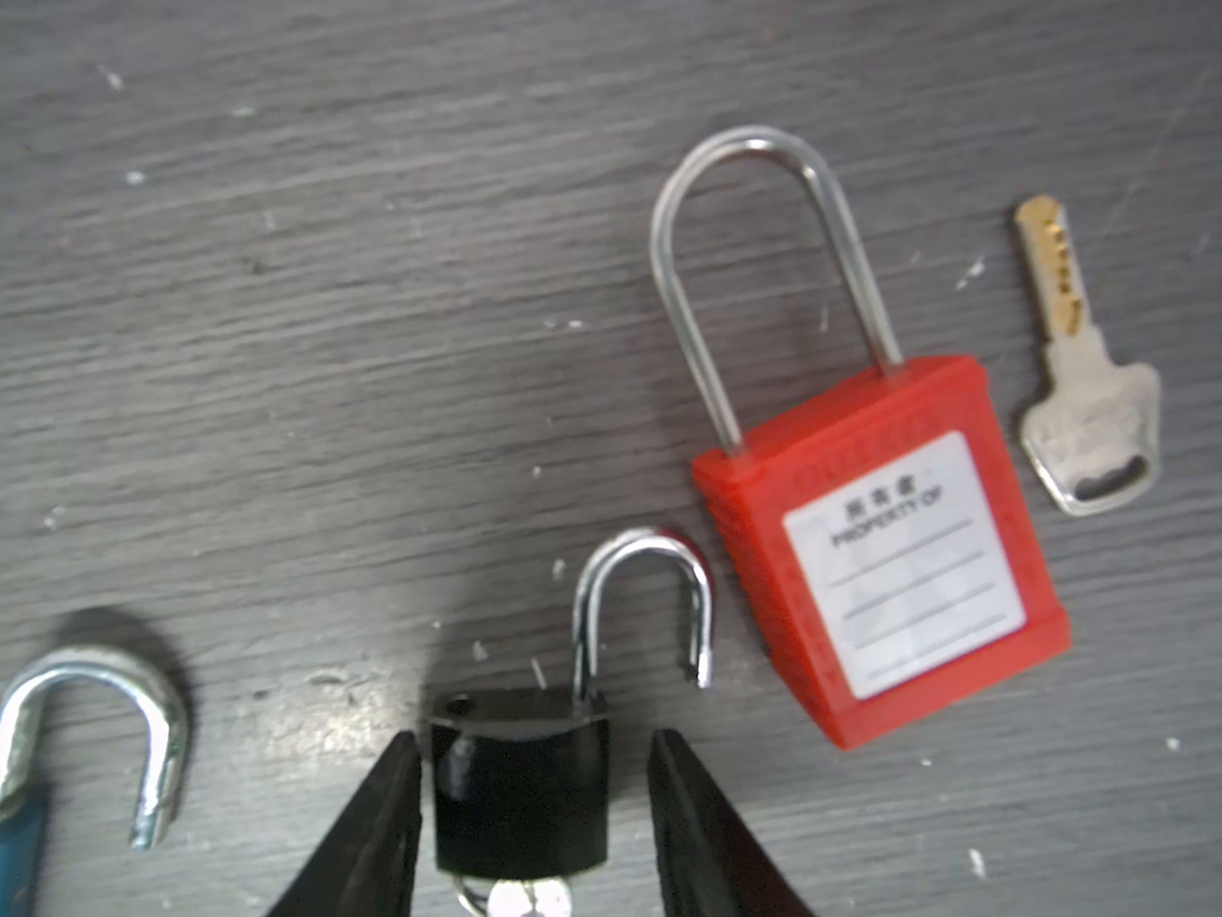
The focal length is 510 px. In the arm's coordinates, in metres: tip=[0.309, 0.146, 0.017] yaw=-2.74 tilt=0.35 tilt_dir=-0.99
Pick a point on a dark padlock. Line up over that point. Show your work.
Dark padlock: pixel (518, 746)
Where the gripper would land: (532, 758)
Error right in the image ≈ -0.001 m
Error up in the image ≈ 0.007 m
Image right, in the arm's axes = (cos(yaw), sin(yaw)) = (cos(-2.74), sin(-2.74)) = (-0.920, -0.391)
Image up, in the arm's axes = (-sin(yaw), cos(yaw)) = (0.391, -0.920)
Move = error right * image right + error up * image up = -0.001 * (-0.920, -0.391) + 0.007 * (0.391, -0.920) = (0.004, -0.006) m
Goal = tip + move = (0.309, 0.146) + (0.004, -0.006) = (0.313, 0.140) m
Length of the move = sqrt(0.004^2 + (-0.006)^2) = 0.007 m
Lined up already (within 0.02 m)? 0.007 < 0.02, so yes
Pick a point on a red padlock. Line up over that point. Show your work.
Red padlock: pixel (864, 498)
Where the gripper would land: (532, 758)
Error right in the image ≈ 0.049 m
Error up in the image ≈ 0.048 m
Image right, in the arm's axes = (cos(yaw), sin(yaw)) = (cos(-2.74), sin(-2.74)) = (-0.920, -0.391)
Image up, in the arm's axes = (-sin(yaw), cos(yaw)) = (0.391, -0.920)
Move = error right * image right + error up * image up = 0.049 * (-0.920, -0.391) + 0.048 * (0.391, -0.920) = (-0.026, -0.063) m
Goal = tip + move = (0.309, 0.146) + (-0.026, -0.063) = (0.283, 0.083) m
Length of the move = sqrt((-0.026)^2 + (-0.063)^2) = 0.068 m
Lined up already (within 0.02 m)? 0.068 >= 0.02, so no
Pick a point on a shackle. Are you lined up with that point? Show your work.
Shackle: pixel (747, 141)
Where the gripper would land: (532, 758)
Error right in the image ≈ 0.035 m
Error up in the image ≈ 0.099 m
Image right, in the arm's axes = (cos(yaw), sin(yaw)) = (cos(-2.74), sin(-2.74)) = (-0.920, -0.391)
Image up, in the arm's axes = (-sin(yaw), cos(yaw)) = (0.391, -0.920)
Move = error right * image right + error up * image up = 0.035 * (-0.920, -0.391) + 0.099 * (0.391, -0.920) = (0.007, -0.105) m
Goal = tip + move = (0.309, 0.146) + (0.007, -0.105) = (0.316, 0.041) m
Length of the move = sqrt(0.007^2 + (-0.105)^2) = 0.105 m
Lined up (within 0.02 m)? 0.105 >= 0.02, so no
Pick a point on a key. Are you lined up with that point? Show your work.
Key: pixel (1087, 431)
Where the gripper would land: (532, 758)
Error right in the image ≈ 0.099 m
Error up in the image ≈ 0.056 m
Image right, in the arm's axes = (cos(yaw), sin(yaw)) = (cos(-2.74), sin(-2.74)) = (-0.920, -0.391)
Image up, in the arm's axes = (-sin(yaw), cos(yaw)) = (0.391, -0.920)
Move = error right * image right + error up * image up = 0.099 * (-0.920, -0.391) + 0.056 * (0.391, -0.920) = (-0.069, -0.090) m
Goal = tip + move = (0.309, 0.146) + (-0.069, -0.090) = (0.240, 0.056) m
Length of the move = sqrt((-0.069)^2 + (-0.090)^2) = 0.113 m
Lined up (within 0.02 m)? 0.113 >= 0.02, so no
